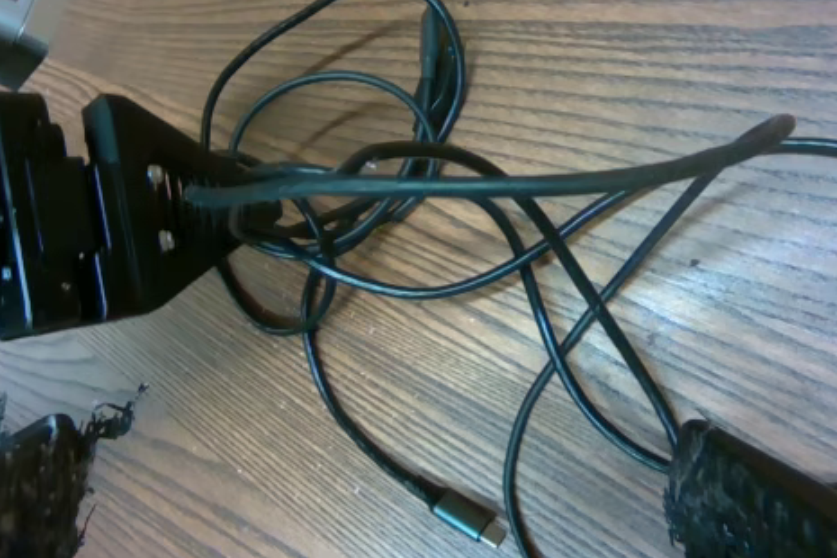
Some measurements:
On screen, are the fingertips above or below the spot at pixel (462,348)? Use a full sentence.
In the picture, the fingertips are below the spot at pixel (462,348).
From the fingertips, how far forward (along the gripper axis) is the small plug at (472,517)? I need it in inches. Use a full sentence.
For the fingertips to be even with the small plug at (472,517), the arm must advance 3.5 inches.
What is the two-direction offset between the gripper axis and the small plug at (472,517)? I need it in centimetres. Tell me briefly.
Go 3.2 centimetres right and 12.5 centimetres down.
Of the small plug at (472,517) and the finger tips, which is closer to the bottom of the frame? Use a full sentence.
The small plug at (472,517) is nearer the bottom of the frame than the finger tips.
